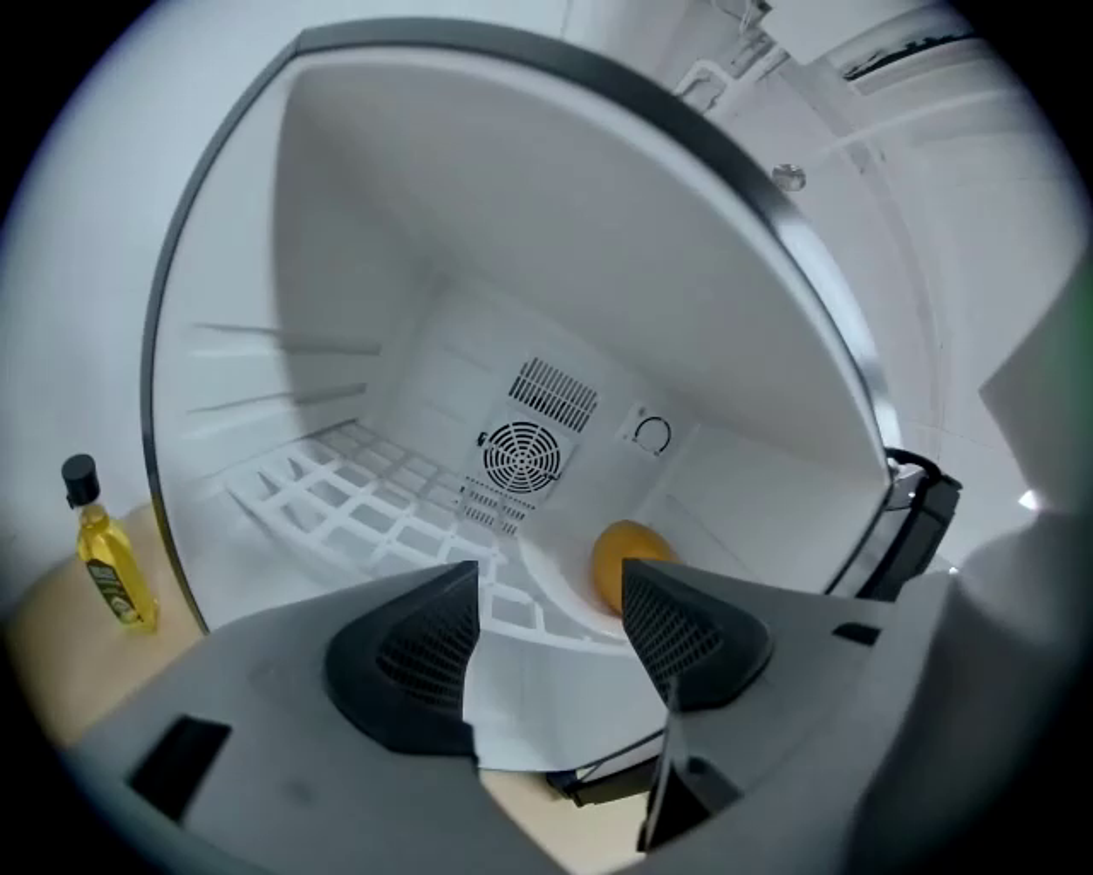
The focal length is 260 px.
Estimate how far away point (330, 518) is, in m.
0.121
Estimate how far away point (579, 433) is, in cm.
26.9
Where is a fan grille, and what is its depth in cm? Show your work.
Location: (521, 457)
Opposite edges: (484, 457), (561, 457)
Size in the image = 561 − 484 = 77 px
Actual size ≈ 8.0 cm
Distance = focal length × actual size ÷ size in the image = 260 × 8.0 ÷ 77 = 27.0 cm
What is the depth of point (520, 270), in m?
0.156
